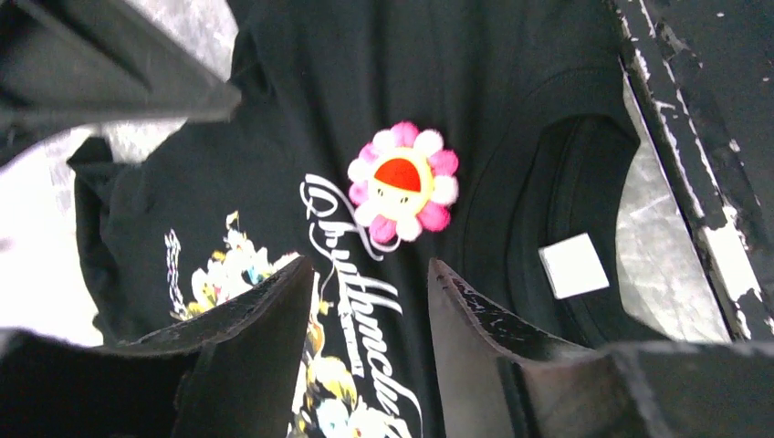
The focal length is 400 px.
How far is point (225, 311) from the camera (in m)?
0.092
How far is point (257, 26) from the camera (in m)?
0.292
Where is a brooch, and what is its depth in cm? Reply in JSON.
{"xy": [402, 182], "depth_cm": 22.1}
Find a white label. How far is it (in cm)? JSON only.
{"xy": [573, 265], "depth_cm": 19.2}
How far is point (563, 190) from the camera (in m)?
0.195
